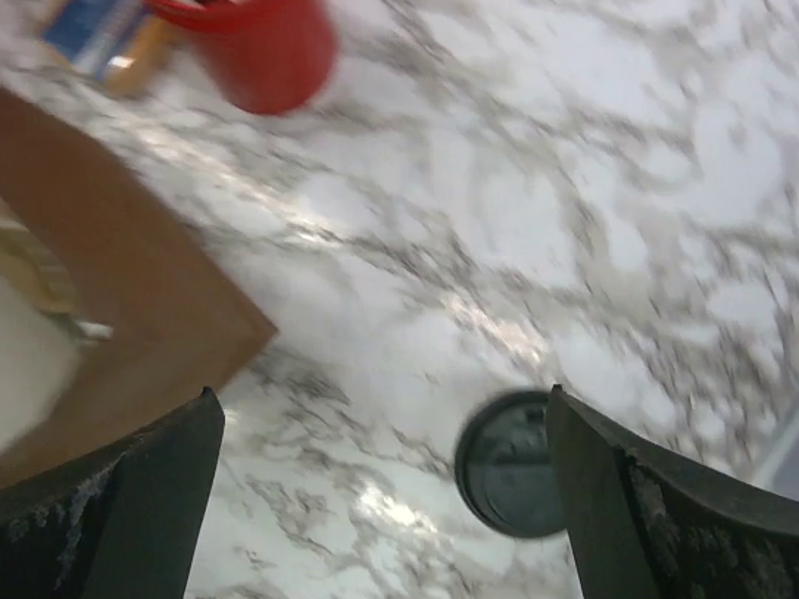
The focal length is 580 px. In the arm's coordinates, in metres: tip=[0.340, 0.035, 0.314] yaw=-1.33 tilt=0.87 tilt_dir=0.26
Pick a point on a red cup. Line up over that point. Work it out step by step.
Red cup: at (265, 46)
Where the gripper would land: (405, 356)
Offset right in the image ~ -0.082 m
Offset up in the image ~ 0.195 m
Image right, in the arm's axes = (cos(yaw), sin(yaw)) = (cos(-1.33), sin(-1.33)) = (0.238, -0.971)
Image up, in the arm's axes = (-sin(yaw), cos(yaw)) = (0.971, 0.238)
Move = offset right * image right + offset up * image up = -0.082 * (0.238, -0.971) + 0.195 * (0.971, 0.238) = (0.170, 0.126) m
Target = tip + move = (0.340, 0.035) + (0.170, 0.126) = (0.510, 0.161) m
Distance to move = sqrt(0.170**2 + 0.126**2) = 0.212 m
Lined up already (within 0.02 m)? 0.212 >= 0.02, so no
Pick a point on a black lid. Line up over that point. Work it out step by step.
Black lid: at (505, 474)
Where the gripper would land: (405, 356)
Offset right in the image ~ 0.059 m
Offset up in the image ~ -0.064 m
Image right, in the arm's axes = (cos(yaw), sin(yaw)) = (cos(-1.33), sin(-1.33)) = (0.238, -0.971)
Image up, in the arm's axes = (-sin(yaw), cos(yaw)) = (0.971, 0.238)
Move = offset right * image right + offset up * image up = 0.059 * (0.238, -0.971) + (-0.064) * (0.971, 0.238) = (-0.048, -0.073) m
Target = tip + move = (0.340, 0.035) + (-0.048, -0.073) = (0.292, -0.038) m
Distance to move = sqrt((-0.048)**2 + (-0.073)**2) = 0.087 m
Lined up already (within 0.02 m)? 0.087 >= 0.02, so no
